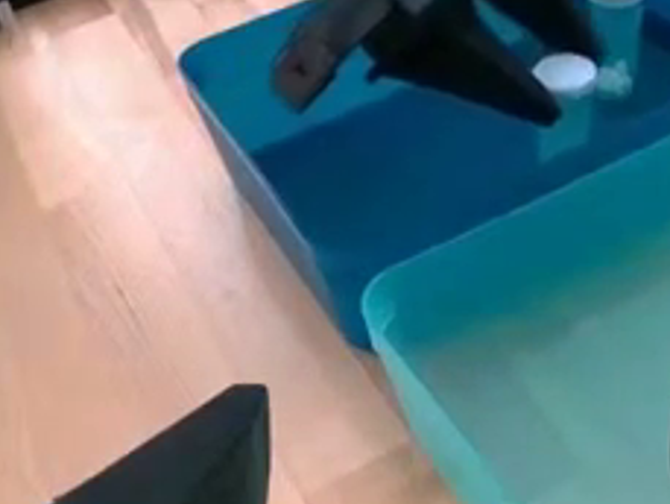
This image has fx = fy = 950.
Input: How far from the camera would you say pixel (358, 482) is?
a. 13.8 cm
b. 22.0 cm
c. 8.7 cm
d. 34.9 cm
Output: d.
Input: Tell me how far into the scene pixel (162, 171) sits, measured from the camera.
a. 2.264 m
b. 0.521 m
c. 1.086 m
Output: b.
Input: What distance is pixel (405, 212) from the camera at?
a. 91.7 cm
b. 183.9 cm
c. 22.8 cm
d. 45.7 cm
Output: d.
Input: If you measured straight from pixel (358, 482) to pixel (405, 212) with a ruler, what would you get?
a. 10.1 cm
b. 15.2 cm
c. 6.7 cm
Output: b.
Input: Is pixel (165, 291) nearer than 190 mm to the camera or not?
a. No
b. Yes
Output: a.
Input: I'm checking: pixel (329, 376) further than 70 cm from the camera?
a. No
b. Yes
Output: a.
